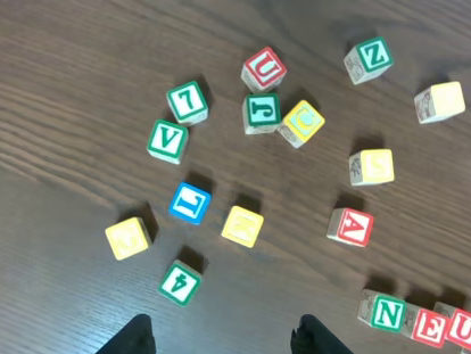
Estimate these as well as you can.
For alignment with the red-faced cube at (265, 70), the direction of travel is right.
For alignment with the yellow cube at (245, 222), the direction of travel is right.
The fingertips would draw even with the yellow cube at (245, 222) after a forward move of 22.3 cm.
